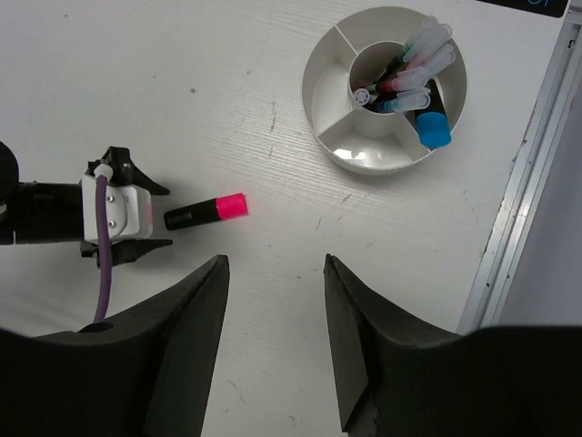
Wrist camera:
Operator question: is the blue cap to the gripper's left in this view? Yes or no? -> no
